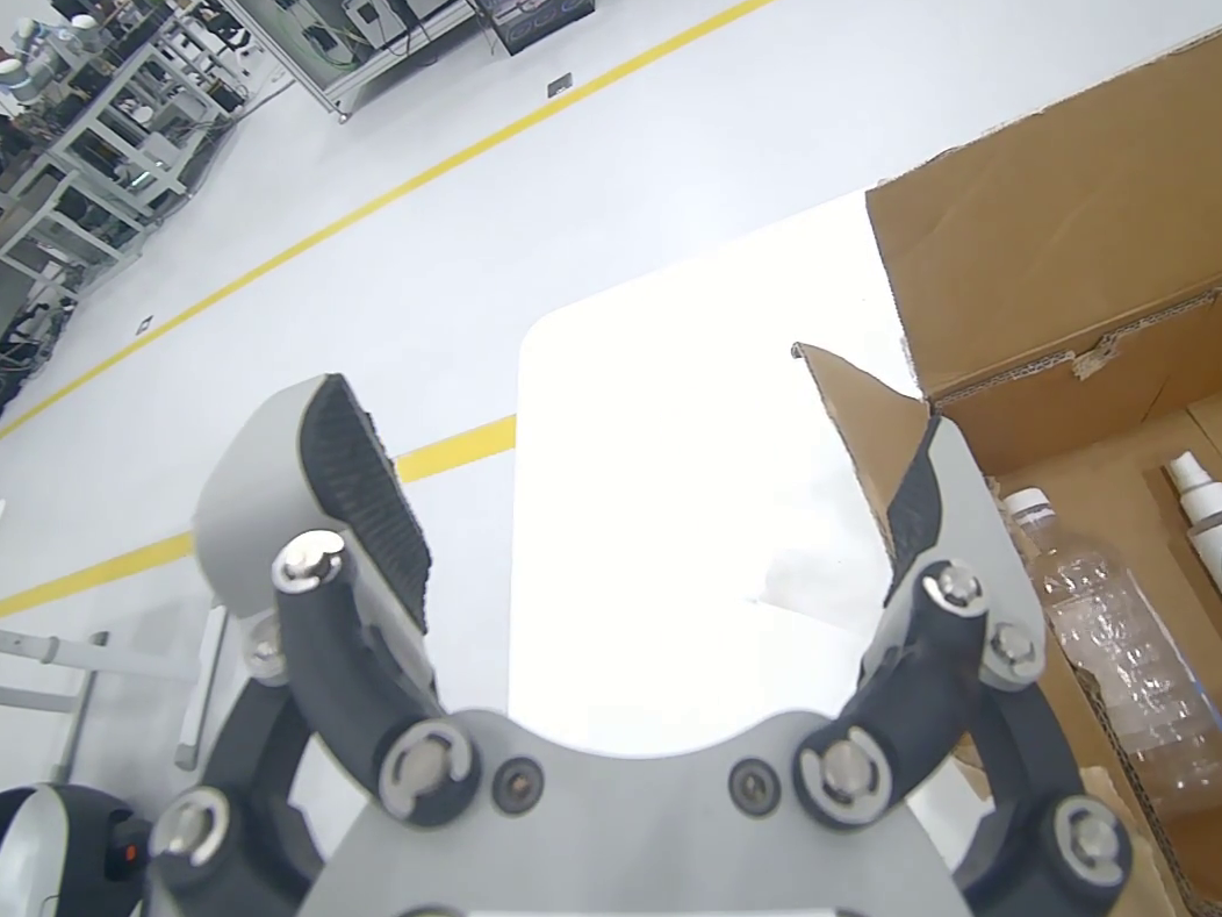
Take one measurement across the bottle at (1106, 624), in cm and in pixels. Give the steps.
Physical span ~ 19.6 cm
Opposite edges: (1028, 490), (1212, 805)
Span in pixels = sqrt((1212 - 1028)**2 + (805 - 490)**2) = 365 px
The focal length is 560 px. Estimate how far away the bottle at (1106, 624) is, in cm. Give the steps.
Depth = focal length * physical span / span in pixels = 560 * 19.6 / 365 = 30.1 cm
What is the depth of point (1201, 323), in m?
0.281
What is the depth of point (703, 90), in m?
1.852
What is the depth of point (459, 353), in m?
1.712
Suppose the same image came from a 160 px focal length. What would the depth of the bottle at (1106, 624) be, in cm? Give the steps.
Depth = focal length * physical span / span in pixels = 160 * 19.6 / 365 = 8.6 cm
